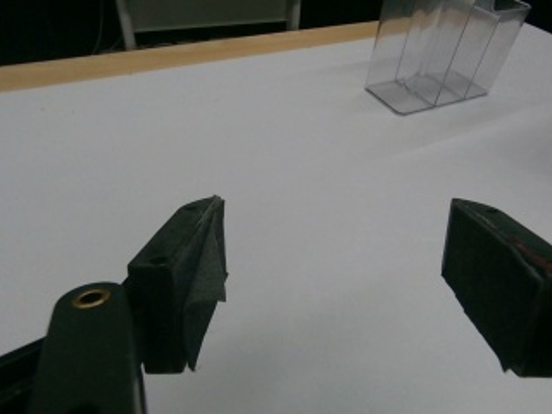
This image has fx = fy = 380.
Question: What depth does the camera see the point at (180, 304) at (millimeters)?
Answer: 76 millimeters.

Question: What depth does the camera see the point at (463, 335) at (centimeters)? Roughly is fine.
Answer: 19 centimeters.

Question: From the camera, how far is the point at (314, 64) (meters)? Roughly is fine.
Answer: 0.41 meters.

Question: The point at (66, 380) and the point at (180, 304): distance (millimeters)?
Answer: 25 millimeters.

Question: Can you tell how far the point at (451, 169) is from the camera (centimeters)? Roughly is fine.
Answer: 29 centimeters.

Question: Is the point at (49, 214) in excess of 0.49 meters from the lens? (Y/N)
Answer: N.

